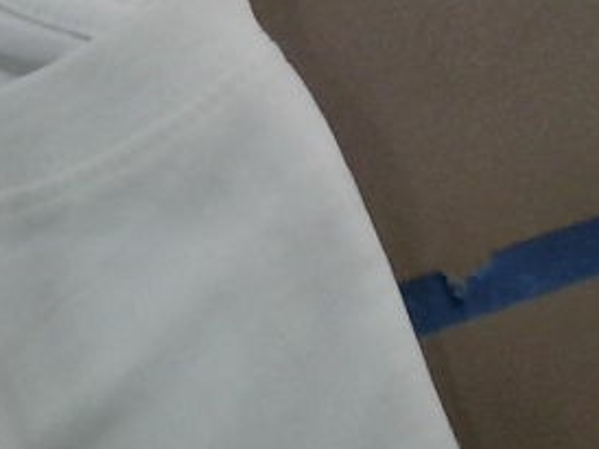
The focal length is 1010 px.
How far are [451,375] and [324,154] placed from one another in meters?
0.044

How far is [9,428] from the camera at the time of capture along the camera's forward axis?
0.176m

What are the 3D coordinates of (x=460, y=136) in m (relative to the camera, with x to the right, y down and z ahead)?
(0.029, -0.016, 0.182)

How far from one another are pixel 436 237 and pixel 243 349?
0.038m

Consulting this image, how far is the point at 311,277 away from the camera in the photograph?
17.7cm

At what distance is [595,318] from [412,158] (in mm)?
42

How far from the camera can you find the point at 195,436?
0.565 feet

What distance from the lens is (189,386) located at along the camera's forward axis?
174mm

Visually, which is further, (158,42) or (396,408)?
(158,42)

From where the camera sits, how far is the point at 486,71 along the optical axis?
0.605 feet

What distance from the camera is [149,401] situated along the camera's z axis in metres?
0.175

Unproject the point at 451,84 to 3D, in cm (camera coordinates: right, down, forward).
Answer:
(2.8, -2.6, 18.5)

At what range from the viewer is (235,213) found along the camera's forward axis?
181 millimetres

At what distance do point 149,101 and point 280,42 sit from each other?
0.027 m

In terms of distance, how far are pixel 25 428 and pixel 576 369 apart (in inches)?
3.63

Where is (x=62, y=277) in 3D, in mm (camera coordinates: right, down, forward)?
(-42, 9, 181)

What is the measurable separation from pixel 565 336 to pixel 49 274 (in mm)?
90

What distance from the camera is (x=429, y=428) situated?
16.8cm

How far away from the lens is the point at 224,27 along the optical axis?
0.621 feet
